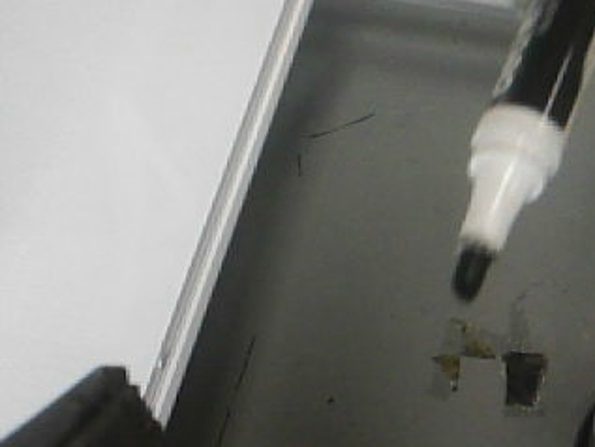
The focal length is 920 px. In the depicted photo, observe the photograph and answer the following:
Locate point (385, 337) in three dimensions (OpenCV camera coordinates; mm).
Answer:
(107, 137, 1107)

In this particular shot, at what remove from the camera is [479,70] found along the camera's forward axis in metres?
1.225

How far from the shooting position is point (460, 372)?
1.074 m

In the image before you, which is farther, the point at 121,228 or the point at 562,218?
the point at 562,218

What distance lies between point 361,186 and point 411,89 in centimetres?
15.8

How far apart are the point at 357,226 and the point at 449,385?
234 millimetres

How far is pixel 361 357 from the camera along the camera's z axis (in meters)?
1.103

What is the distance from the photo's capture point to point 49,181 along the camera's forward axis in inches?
15.92

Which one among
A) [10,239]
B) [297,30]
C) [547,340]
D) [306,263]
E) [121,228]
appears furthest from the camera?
[306,263]

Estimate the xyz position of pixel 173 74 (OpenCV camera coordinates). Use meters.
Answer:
(-0.059, -0.072, 0.453)

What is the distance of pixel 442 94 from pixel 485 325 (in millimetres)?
325

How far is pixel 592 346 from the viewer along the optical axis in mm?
1058

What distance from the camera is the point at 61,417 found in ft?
0.329

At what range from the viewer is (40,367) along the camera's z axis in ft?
1.315

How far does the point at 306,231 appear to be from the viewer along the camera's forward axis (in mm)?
1174

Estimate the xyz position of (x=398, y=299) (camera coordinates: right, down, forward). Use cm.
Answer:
(12.4, 9.3, 112.1)

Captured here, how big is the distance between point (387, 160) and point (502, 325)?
10.43 inches

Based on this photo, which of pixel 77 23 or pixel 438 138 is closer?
pixel 77 23

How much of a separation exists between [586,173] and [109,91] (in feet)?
2.773

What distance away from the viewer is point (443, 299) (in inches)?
43.76

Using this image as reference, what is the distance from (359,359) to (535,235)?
26.7 cm

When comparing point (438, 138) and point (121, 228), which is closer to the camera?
point (121, 228)

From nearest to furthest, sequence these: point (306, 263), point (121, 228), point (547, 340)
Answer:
1. point (121, 228)
2. point (547, 340)
3. point (306, 263)
